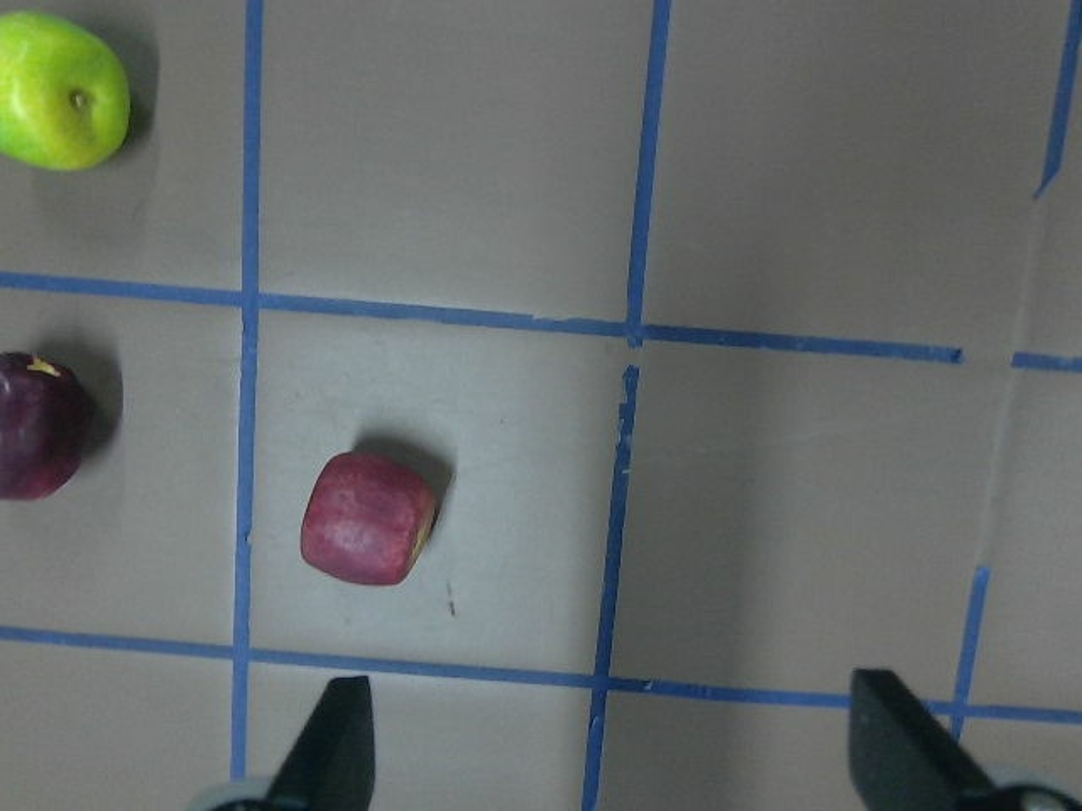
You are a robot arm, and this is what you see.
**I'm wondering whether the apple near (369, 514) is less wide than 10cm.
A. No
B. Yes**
B. Yes

